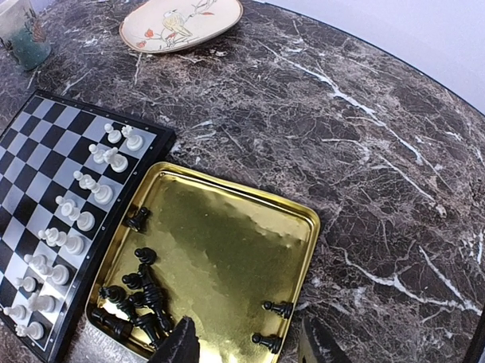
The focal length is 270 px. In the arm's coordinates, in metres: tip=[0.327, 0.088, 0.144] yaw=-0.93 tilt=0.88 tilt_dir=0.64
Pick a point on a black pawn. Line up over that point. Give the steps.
Black pawn: at (273, 342)
Where the gripper would land: (249, 319)
Offset right in the image ≈ 0.019 m
Offset up in the image ≈ -0.019 m
Image right, in the arm's axes = (cos(yaw), sin(yaw)) = (cos(-0.93), sin(-0.93)) = (0.598, -0.802)
Image up, in the arm's axes = (-sin(yaw), cos(yaw)) = (0.802, 0.598)
Move = offset right × image right + offset up × image up = 0.019 × (0.598, -0.802) + (-0.019) × (0.802, 0.598) = (-0.004, -0.027) m
Goal = tip + move = (0.327, 0.088) + (-0.004, -0.027) = (0.323, 0.061) m
Distance to move = √((-0.004)² + (-0.027)²) = 0.027 m
Lined up to begin with (within 0.02 m)? 0.027 ≥ 0.02, so no
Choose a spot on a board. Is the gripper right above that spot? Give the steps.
Board: at (44, 143)
Where the gripper would land: (249, 319)
Offset right in the image ≈ -0.259 m
Offset up in the image ≈ 0.179 m
Image right, in the arm's axes = (cos(yaw), sin(yaw)) = (cos(-0.93), sin(-0.93)) = (0.598, -0.802)
Image up, in the arm's axes = (-sin(yaw), cos(yaw)) = (0.802, 0.598)
Move = offset right × image right + offset up × image up = -0.259 × (0.598, -0.802) + 0.179 × (0.802, 0.598) = (-0.011, 0.315) m
Goal = tip + move = (0.327, 0.088) + (-0.011, 0.315) = (0.316, 0.403) m
Distance to move = √((-0.011)² + 0.315²) = 0.315 m
Lined up (within 0.02 m)? 0.315 ≥ 0.02, so no
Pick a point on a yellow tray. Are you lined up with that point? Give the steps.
Yellow tray: at (234, 244)
Where the gripper would land: (249, 319)
Offset right in the image ≈ -0.013 m
Offset up in the image ≈ 0.066 m
Image right, in the arm's axes = (cos(yaw), sin(yaw)) = (cos(-0.93), sin(-0.93)) = (0.598, -0.802)
Image up, in the arm's axes = (-sin(yaw), cos(yaw)) = (0.802, 0.598)
Move = offset right × image right + offset up × image up = -0.013 × (0.598, -0.802) + 0.066 × (0.802, 0.598) = (0.045, 0.050) m
Goal = tip + move = (0.327, 0.088) + (0.045, 0.050) = (0.372, 0.138) m
Distance to move = √(0.045² + 0.050²) = 0.067 m
Lined up (within 0.02 m)? 0.067 ≥ 0.02, so no
